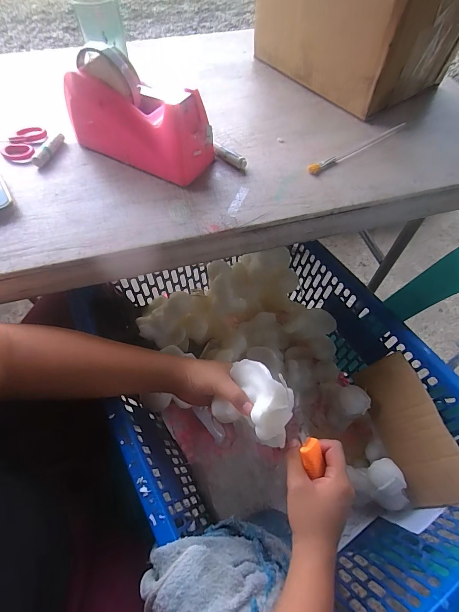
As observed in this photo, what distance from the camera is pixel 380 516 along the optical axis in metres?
0.463

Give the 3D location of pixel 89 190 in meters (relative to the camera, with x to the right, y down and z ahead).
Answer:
(-0.178, -0.147, 0.396)

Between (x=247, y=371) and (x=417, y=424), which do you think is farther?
(x=417, y=424)

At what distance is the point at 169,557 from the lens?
30.8 centimetres

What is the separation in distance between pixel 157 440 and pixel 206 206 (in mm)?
334

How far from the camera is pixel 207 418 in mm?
542

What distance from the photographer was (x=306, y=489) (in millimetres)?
330

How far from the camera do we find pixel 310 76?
0.536 m

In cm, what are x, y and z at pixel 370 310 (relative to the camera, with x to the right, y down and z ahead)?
(22.7, 0.7, 50.3)

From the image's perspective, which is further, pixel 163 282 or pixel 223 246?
pixel 163 282

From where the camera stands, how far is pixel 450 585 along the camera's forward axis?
306mm

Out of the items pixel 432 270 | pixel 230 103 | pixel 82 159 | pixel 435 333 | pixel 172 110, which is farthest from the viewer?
pixel 435 333

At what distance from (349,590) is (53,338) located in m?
0.456

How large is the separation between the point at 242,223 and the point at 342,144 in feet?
0.702

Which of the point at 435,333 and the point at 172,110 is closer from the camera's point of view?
the point at 172,110

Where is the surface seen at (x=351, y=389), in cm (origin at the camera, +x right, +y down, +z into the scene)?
(19.5, 13.3, 49.7)

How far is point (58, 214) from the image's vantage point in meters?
0.378

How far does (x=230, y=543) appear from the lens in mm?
349

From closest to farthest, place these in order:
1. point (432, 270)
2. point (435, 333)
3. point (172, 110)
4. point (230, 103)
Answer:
point (172, 110) → point (432, 270) → point (230, 103) → point (435, 333)

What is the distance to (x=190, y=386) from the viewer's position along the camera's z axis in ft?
1.265

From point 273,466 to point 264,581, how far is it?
18.8cm

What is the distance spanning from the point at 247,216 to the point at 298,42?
14.84 inches

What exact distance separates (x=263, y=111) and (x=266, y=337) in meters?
0.386
